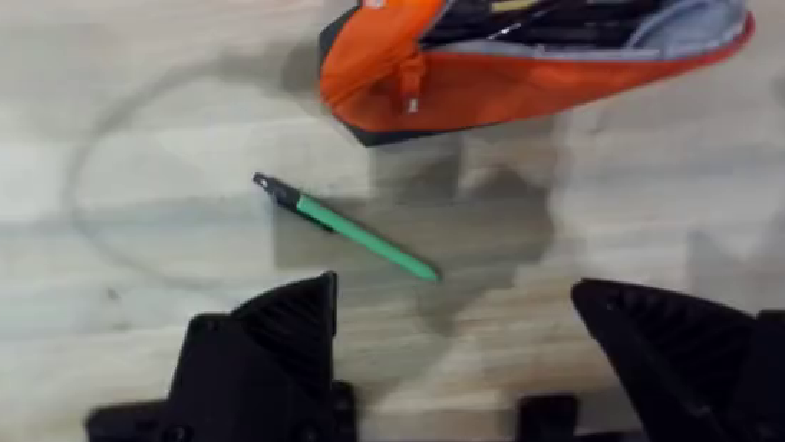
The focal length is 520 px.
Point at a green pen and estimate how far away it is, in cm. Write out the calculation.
Position in the image: (346, 231)
Edges: (253, 179), (438, 276)
Apparent size = sqrt((438 - 253)**2 + (276 - 179)**2) = 209 px
Real size ~ 14.7 cm
Distance = focal length * real size / apparent size = 520 * 14.7 / 209 = 36.6 cm
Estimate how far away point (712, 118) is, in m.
0.36
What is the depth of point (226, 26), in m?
0.33
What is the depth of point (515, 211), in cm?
37.0
